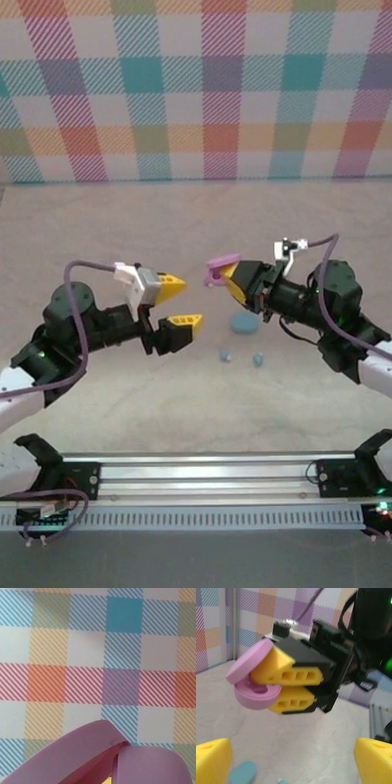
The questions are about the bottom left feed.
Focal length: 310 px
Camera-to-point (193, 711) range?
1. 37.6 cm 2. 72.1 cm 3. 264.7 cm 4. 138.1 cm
2.
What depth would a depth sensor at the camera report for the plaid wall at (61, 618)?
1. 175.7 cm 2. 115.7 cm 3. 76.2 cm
3.
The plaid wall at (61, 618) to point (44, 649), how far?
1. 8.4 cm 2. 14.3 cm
1.
